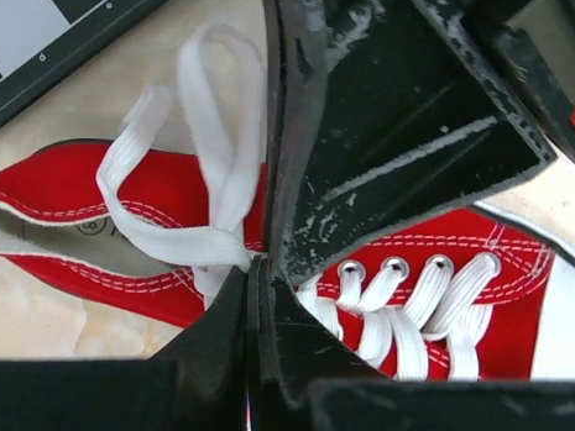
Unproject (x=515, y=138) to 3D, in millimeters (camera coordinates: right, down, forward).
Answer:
(51, -17, 124)

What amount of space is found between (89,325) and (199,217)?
0.307 feet

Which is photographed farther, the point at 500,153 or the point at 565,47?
the point at 500,153

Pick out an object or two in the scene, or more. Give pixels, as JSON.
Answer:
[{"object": "white lace", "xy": [194, 238]}]

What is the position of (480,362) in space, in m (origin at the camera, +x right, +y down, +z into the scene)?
(0.065, 0.050, 0.185)

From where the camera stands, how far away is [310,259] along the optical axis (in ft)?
0.498

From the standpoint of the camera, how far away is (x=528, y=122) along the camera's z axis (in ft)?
0.376

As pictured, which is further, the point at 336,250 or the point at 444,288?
the point at 444,288

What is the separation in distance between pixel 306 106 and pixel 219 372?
2.22 inches

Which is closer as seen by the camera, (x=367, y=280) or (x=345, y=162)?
(x=345, y=162)

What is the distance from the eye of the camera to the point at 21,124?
0.772 ft

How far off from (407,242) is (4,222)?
13.7cm

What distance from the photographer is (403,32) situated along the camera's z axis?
0.105 m

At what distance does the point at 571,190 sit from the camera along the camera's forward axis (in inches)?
9.16

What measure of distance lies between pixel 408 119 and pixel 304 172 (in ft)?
0.087

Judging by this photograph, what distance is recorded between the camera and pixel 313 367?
0.255ft

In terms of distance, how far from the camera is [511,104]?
0.109m

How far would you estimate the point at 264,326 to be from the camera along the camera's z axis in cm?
9.6
